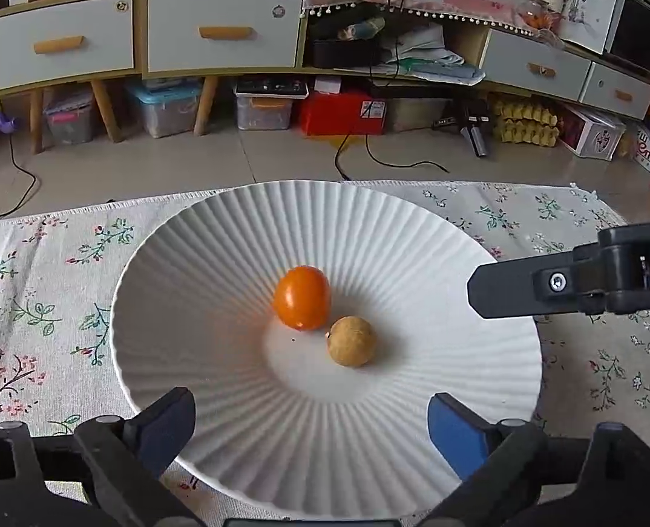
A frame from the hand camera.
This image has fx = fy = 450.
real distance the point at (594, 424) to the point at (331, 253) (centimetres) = 19.3
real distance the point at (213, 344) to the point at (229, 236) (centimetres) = 7.0
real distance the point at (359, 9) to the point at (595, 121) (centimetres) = 99.6
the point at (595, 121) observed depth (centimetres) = 138.4
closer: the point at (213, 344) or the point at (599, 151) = point at (213, 344)
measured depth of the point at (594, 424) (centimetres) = 22.3
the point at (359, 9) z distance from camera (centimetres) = 97.6
